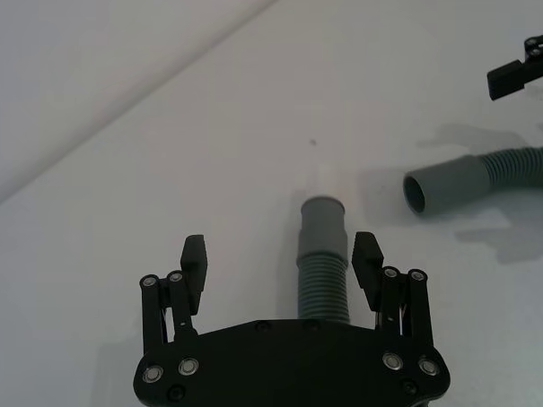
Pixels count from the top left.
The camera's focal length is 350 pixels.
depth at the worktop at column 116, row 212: 21 centimeters
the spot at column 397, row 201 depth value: 21 centimeters
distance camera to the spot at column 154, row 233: 20 centimeters
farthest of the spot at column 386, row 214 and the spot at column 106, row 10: the spot at column 106, row 10
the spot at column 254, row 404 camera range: 8 centimeters
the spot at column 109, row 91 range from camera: 28 centimeters
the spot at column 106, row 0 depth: 25 centimeters
